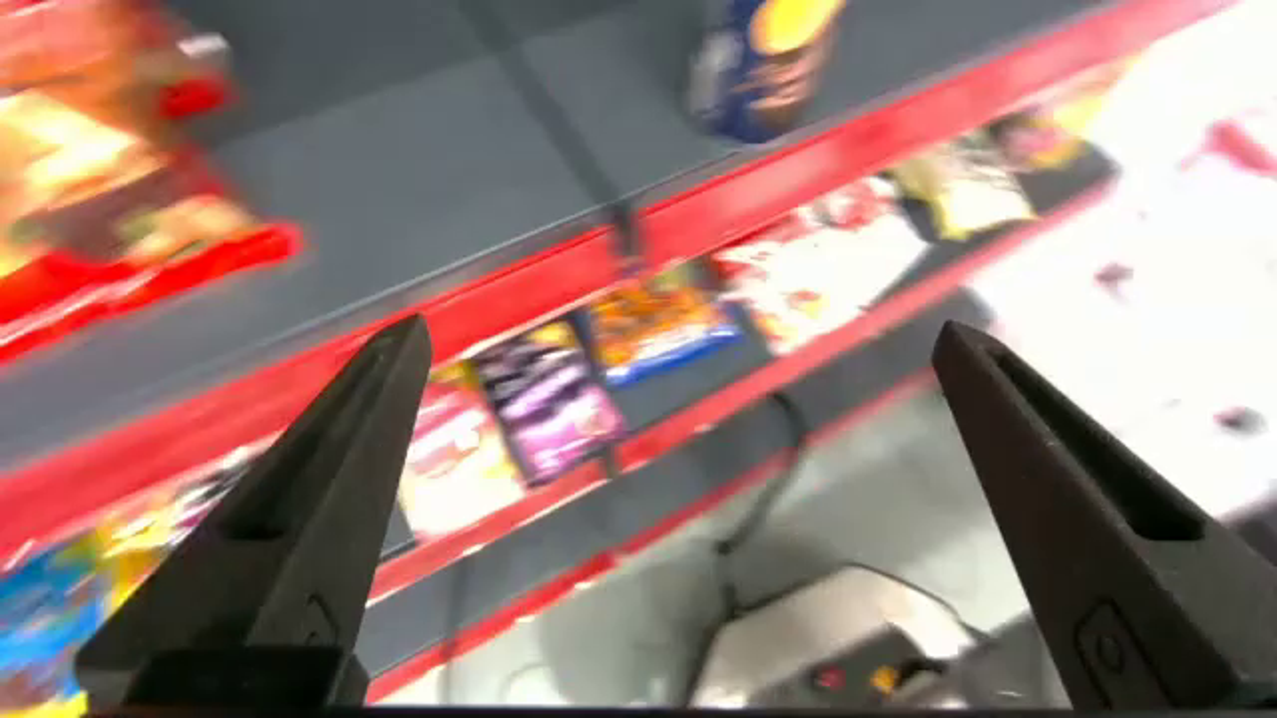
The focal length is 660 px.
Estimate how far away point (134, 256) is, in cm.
30.2
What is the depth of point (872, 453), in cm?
133.0
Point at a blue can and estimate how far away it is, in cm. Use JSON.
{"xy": [769, 38], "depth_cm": 31.4}
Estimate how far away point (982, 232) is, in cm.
89.0
